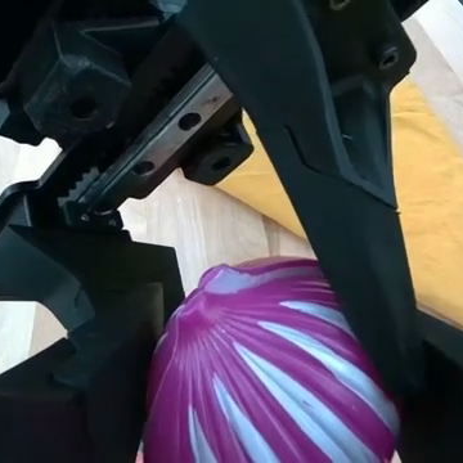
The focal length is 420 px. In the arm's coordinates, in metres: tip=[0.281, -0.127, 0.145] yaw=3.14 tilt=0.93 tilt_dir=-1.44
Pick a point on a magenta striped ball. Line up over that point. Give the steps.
Magenta striped ball: pixel (268, 394)
Where the gripper would land: (260, 307)
Gap right in the picture ≈ 0.003 m
Gap up in the picture ≈ -0.028 m
Picture right, in the arm's axes = (cos(yaw), sin(yaw)) = (cos(3.14), sin(3.14)) = (-1.000, 0.002)
Picture up, in the arm's axes = (-sin(yaw), cos(yaw)) = (-0.002, -1.000)
Move = gap right × picture right + gap up × picture up = 0.003 × (-1.000, 0.002) + (-0.028) × (-0.002, -1.000) = (-0.003, 0.028) m
Target = tip + move = (0.281, -0.127) + (-0.003, 0.028) = (0.278, -0.099) m
Distance to move = √((-0.003)² + 0.028²) = 0.028 m
Lined up before moving (within 0.02 m)? 0.028 ≥ 0.02, so no
